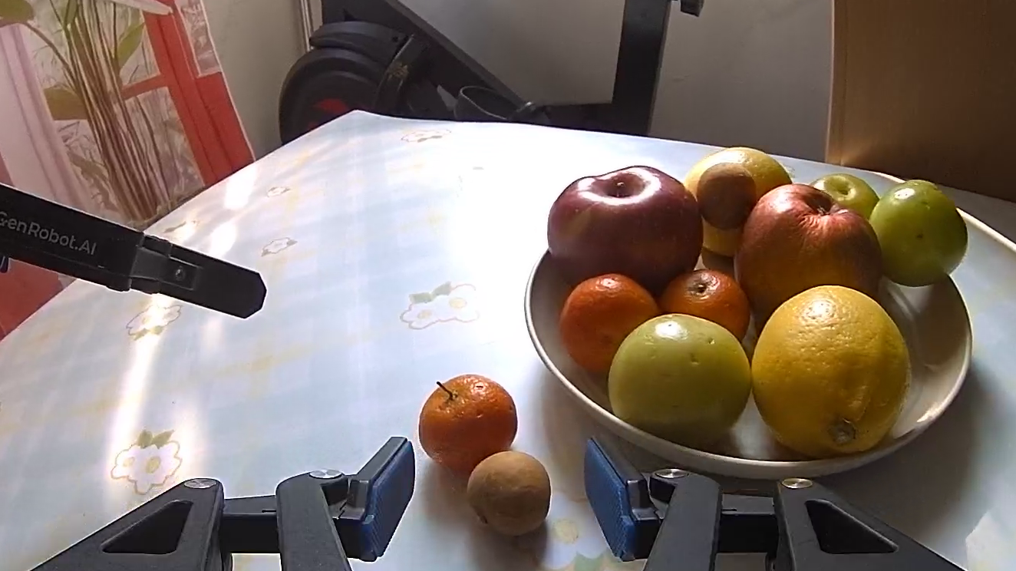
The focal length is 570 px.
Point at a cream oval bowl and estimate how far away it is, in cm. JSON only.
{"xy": [940, 315], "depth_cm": 19.3}
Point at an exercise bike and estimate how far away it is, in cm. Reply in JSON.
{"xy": [425, 48], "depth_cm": 89.4}
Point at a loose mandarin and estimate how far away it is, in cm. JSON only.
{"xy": [468, 424], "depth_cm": 19.1}
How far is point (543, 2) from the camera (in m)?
1.019
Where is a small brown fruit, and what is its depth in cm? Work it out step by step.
Position in the image: (508, 493)
Opposite edges: (482, 462), (543, 523)
Size in the image = √((543 − 482)² + (523 − 462)²) = 86 px
Physical size ≈ 2.7 cm
Depth = focal length × physical size ÷ size in the image = 570 × 2.7 ÷ 86 = 17.9 cm
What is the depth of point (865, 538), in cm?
6.8
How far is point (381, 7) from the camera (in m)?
0.885
